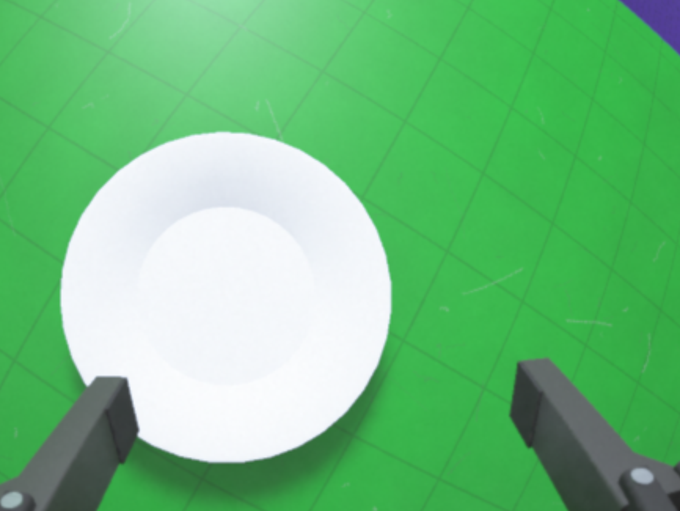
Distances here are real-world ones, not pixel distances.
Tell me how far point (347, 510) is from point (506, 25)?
30.6 cm

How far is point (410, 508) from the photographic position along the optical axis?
237 mm

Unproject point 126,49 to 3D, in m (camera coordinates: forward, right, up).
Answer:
(0.246, -0.113, 0.111)

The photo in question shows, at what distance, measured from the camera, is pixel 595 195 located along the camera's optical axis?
301mm

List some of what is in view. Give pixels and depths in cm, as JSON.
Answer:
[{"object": "plate", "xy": [228, 294], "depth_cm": 23.2}]

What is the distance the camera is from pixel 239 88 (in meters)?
0.256

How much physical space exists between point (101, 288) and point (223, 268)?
0.057 meters

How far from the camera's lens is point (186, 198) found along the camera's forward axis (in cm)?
23.2

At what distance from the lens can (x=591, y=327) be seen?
282 mm

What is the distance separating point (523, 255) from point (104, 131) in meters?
0.233

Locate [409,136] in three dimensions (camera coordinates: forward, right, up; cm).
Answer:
(27.4, 3.8, 6.5)

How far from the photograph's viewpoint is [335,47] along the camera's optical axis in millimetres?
275

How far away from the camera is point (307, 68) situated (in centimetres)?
26.8

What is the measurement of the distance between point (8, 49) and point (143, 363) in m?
0.191

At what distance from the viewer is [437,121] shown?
281mm
